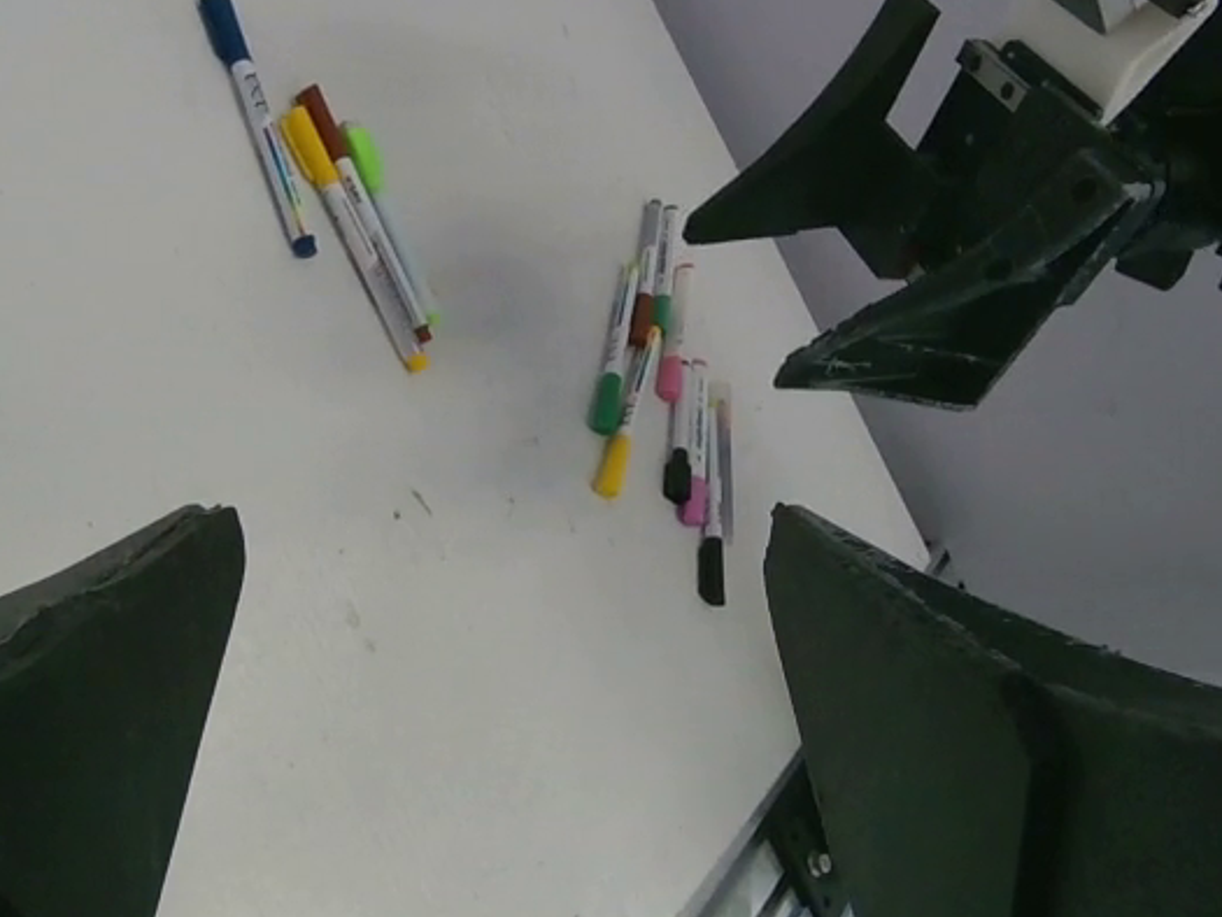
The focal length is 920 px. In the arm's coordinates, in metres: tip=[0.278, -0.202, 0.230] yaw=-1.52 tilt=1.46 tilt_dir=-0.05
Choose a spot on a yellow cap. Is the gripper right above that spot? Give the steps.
Yellow cap: at (301, 138)
Spot straight below the gripper: (63, 732)
Gap right in the image ~ 0.036 m
Gap up in the image ~ 0.279 m
Image right, in the arm's axes = (cos(yaw), sin(yaw)) = (cos(-1.52), sin(-1.52)) = (0.051, -0.999)
Image up, in the arm's axes = (-sin(yaw), cos(yaw)) = (0.999, 0.051)
Move = gap right * image right + gap up * image up = 0.036 * (0.051, -0.999) + 0.279 * (0.999, 0.051) = (0.281, -0.022) m
New position = tip + move = (0.278, -0.202) + (0.281, -0.022) = (0.559, -0.224) m
Length of the move = sqrt(0.281**2 + (-0.022)**2) = 0.282 m
Lined up (within 0.02 m)? 0.282 >= 0.02, so no
